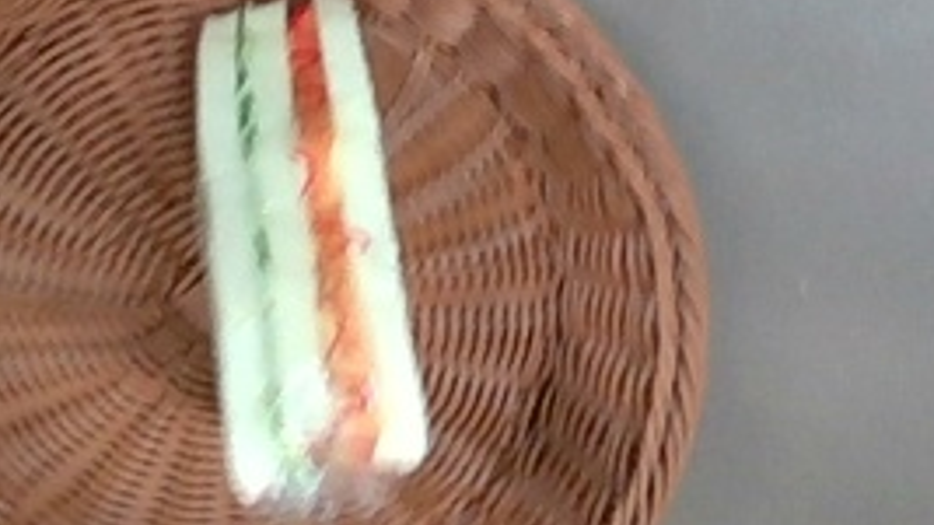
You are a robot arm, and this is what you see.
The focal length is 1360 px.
A gripper closing on the triangular white-bread sandwich at x=323, y=400 needs an opening of about 5 cm.
